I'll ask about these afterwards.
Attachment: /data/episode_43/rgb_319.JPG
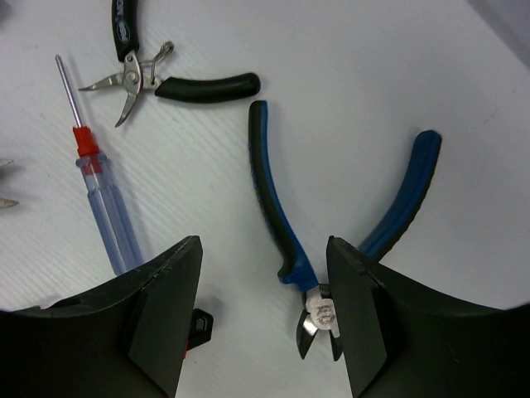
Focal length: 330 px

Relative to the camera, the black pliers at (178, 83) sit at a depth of seven inches.
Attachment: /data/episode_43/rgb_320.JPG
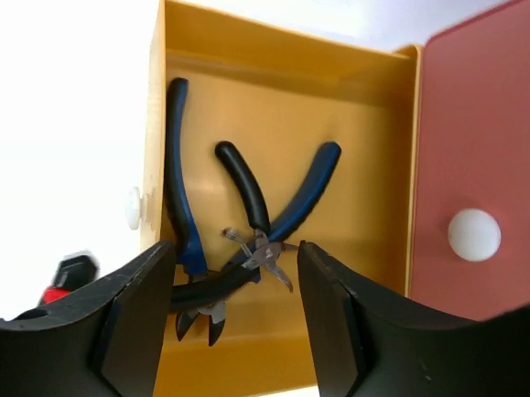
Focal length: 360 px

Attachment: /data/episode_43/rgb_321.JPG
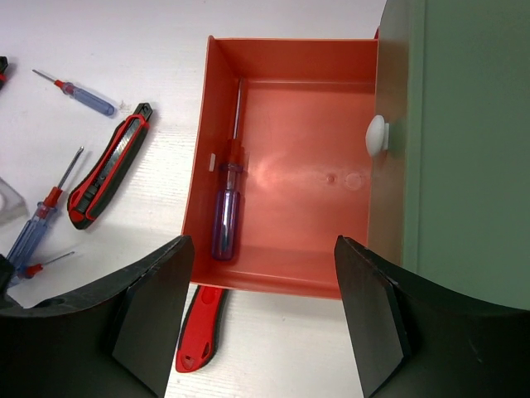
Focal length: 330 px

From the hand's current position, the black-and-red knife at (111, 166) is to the left.
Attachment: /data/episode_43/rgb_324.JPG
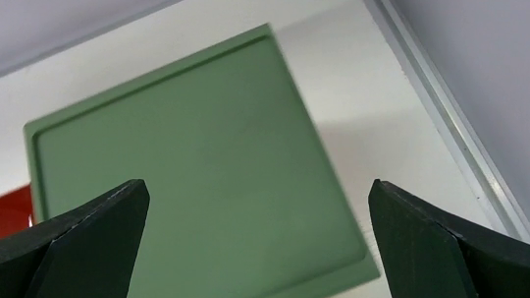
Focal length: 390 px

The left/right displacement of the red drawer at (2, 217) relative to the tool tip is ten inches to the left.
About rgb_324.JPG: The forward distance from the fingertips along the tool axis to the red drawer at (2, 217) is four inches.
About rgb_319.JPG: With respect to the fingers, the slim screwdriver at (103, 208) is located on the left.
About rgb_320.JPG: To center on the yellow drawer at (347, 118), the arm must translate right.
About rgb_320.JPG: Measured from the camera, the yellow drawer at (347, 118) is ten inches away.
